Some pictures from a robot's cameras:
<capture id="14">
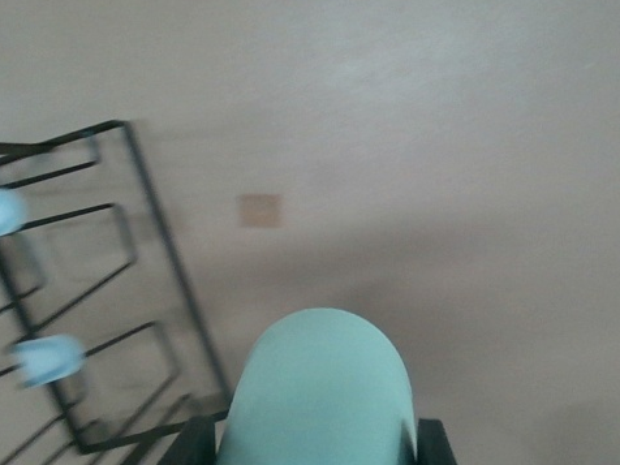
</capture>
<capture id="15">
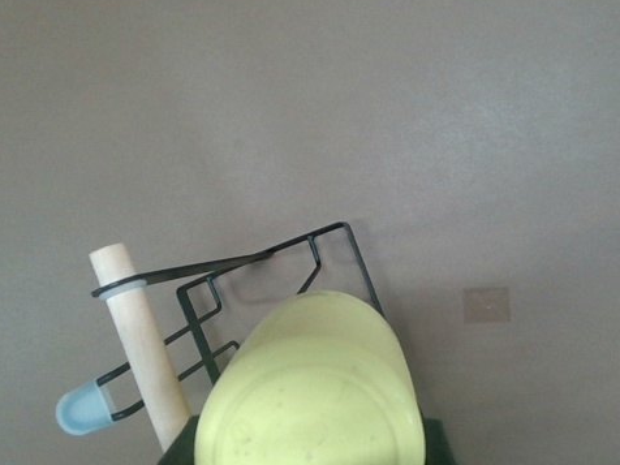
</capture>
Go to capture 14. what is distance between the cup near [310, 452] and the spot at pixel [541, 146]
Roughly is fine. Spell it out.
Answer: twenty-eight centimetres
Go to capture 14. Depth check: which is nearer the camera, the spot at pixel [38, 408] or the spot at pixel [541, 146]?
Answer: the spot at pixel [541, 146]
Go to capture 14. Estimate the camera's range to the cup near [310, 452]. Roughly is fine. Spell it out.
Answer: twelve centimetres
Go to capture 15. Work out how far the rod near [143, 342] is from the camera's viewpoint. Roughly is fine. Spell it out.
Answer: eighteen centimetres
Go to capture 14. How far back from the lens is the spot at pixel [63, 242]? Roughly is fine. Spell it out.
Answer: thirty-eight centimetres
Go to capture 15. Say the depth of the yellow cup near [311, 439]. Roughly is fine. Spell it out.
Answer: twelve centimetres
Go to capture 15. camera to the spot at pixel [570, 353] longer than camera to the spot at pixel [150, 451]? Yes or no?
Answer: no
